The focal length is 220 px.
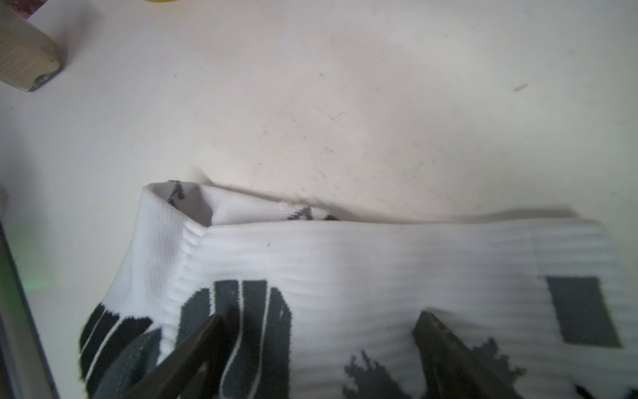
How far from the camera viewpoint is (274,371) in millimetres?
87

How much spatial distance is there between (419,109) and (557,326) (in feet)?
0.349

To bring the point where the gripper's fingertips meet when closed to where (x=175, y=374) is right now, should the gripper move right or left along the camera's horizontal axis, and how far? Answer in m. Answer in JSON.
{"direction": "left", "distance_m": 0.043}

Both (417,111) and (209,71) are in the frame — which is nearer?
(417,111)

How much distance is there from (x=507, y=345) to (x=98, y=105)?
0.295 meters

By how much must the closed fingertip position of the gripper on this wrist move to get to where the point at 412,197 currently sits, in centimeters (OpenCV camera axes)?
(4.6, -5.0, 1.9)

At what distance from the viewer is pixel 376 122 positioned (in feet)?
0.419

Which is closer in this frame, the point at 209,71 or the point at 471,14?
the point at 471,14

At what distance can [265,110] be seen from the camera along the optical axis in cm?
14.5

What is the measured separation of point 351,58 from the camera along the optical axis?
14.2 cm

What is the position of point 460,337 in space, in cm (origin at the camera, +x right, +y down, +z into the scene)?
(5.6, 5.2, 8.9)

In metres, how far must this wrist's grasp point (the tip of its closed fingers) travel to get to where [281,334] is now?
0.017

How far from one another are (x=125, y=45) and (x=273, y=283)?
0.239 meters

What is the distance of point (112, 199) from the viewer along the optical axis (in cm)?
15.1

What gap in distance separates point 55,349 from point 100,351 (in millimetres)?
64

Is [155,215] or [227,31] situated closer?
[155,215]

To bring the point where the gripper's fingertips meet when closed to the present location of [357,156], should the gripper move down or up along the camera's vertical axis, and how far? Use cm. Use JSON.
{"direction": "up", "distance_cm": 7.2}

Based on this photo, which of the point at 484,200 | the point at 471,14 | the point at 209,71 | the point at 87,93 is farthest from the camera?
the point at 87,93

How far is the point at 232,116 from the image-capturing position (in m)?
0.149

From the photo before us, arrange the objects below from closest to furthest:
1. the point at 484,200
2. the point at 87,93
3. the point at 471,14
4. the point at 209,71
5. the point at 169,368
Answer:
the point at 169,368 → the point at 484,200 → the point at 471,14 → the point at 209,71 → the point at 87,93

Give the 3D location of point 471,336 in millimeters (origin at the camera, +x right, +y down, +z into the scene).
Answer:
(60, 52, 89)

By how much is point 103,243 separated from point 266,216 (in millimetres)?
116

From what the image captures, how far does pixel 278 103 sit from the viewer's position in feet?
0.472

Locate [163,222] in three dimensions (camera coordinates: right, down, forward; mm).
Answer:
(-76, 11, 109)

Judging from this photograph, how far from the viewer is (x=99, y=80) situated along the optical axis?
188 mm

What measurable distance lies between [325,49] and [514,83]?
110mm

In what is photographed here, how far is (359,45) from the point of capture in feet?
0.471
